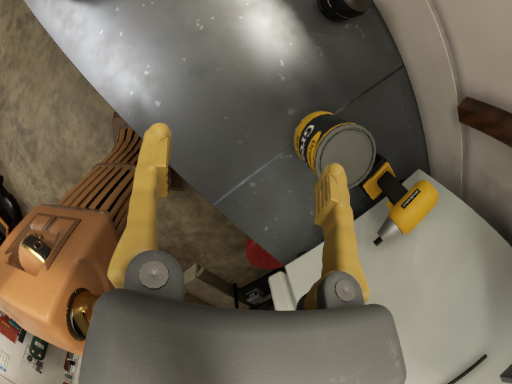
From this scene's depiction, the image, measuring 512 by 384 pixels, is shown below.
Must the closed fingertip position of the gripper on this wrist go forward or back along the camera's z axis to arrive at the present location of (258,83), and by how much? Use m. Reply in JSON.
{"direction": "forward", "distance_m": 0.217}

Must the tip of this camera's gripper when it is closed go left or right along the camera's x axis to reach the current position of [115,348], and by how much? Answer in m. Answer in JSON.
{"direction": "left", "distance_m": 0.023}

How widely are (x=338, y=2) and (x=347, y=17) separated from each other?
44 mm

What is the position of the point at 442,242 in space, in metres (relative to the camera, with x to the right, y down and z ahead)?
(0.398, 0.108, 0.308)

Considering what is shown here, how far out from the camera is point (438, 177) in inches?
19.14

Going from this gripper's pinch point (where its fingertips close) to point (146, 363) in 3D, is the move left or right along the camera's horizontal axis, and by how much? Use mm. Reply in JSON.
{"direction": "left", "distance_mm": 16}

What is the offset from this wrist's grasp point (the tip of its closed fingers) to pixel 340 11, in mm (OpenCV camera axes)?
(151, -291, 108)

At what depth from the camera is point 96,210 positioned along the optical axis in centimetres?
44.8

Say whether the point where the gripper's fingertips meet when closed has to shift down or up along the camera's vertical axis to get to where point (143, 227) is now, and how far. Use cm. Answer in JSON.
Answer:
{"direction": "down", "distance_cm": 3.4}

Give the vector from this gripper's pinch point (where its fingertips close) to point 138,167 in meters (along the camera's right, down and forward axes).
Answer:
(-0.050, 0.010, -0.048)

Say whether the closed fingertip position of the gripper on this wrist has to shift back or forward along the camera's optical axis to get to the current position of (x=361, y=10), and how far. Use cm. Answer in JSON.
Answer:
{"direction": "forward", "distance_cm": 8.6}

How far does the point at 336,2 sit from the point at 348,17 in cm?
4.3

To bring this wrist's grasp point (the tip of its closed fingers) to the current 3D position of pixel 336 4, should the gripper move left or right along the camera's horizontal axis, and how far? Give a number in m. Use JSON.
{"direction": "right", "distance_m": 0.141}

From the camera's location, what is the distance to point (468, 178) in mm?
355

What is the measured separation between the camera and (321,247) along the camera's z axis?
529 millimetres

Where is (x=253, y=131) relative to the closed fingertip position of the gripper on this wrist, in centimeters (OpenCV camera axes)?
(0.0, -9.8, 26.5)

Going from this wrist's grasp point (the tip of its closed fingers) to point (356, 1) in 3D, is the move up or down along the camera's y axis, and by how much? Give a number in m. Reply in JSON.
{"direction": "up", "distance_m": 0.292}

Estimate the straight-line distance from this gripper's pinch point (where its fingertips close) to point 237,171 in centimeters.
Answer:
30.8

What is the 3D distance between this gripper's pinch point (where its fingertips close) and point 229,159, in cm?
29.6

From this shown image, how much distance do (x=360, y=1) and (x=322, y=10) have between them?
3.38 inches
